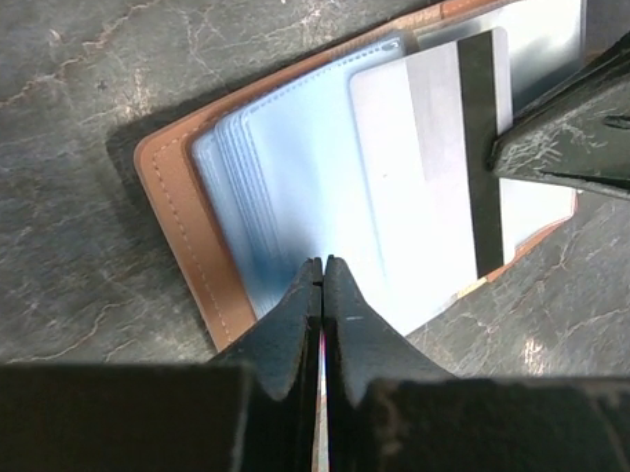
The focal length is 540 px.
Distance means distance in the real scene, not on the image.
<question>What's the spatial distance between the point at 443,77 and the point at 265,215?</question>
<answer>6.7 centimetres</answer>
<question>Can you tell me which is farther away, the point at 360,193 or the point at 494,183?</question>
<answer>the point at 494,183</answer>
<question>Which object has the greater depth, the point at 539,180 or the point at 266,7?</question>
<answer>the point at 539,180</answer>
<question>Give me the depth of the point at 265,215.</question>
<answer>13.8 centimetres</answer>
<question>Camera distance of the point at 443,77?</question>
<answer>15.4 centimetres</answer>
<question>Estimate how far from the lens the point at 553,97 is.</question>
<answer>16.7 centimetres</answer>
